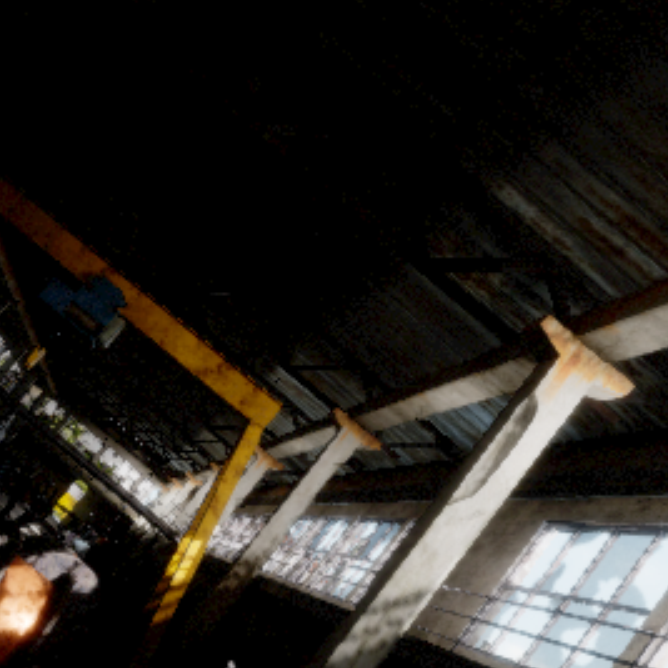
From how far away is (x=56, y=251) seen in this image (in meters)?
16.2

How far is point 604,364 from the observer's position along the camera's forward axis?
9.87m

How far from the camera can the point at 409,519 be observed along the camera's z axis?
19.9m

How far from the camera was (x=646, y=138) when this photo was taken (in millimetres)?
9701

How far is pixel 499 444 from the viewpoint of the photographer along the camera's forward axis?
30.8 ft

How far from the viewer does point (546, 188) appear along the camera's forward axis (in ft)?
36.8

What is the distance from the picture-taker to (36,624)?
8700mm

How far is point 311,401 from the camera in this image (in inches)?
974

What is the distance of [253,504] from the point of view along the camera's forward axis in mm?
39917
